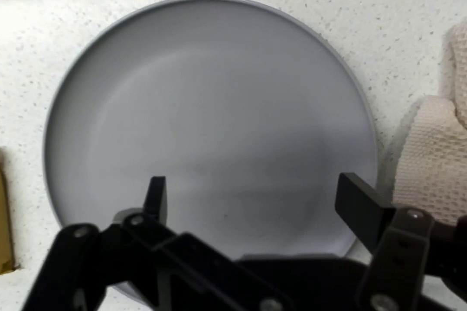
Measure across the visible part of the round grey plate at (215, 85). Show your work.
True size ≈ 26.2 cm
Opposite edges: (56, 95), (376, 155)
Size in the image = √((376 - 56)² + (155 - 95)²) = 326 px
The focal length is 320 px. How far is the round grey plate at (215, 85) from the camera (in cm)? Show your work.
Depth = focal length × true size / size in the image = 320 × 26.2 / 326 = 25.7 cm
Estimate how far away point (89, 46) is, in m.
0.253
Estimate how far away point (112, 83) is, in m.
0.259
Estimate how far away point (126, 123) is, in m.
0.264
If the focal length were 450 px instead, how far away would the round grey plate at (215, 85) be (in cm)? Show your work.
Depth = focal length × true size / size in the image = 450 × 26.2 / 326 = 36.2 cm
